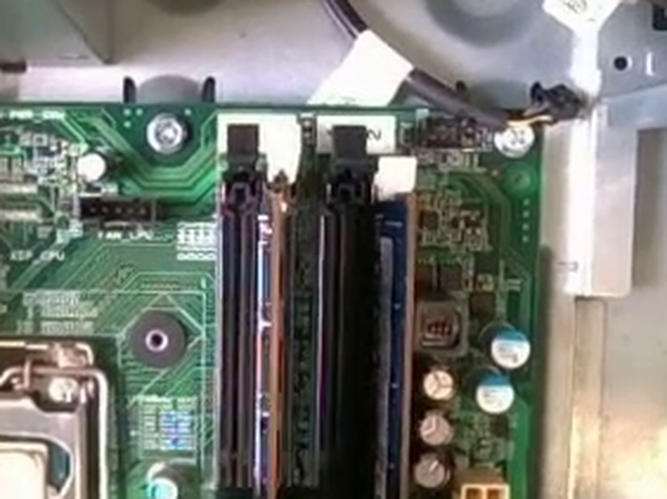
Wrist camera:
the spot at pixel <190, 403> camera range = 19.6cm
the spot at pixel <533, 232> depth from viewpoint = 20.5cm
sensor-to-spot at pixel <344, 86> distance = 20.0cm
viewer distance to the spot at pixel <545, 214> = 21.1cm
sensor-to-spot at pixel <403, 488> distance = 19.2cm
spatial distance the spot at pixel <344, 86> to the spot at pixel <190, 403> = 7.4cm
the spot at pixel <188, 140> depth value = 19.3cm
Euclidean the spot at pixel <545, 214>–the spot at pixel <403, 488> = 6.7cm
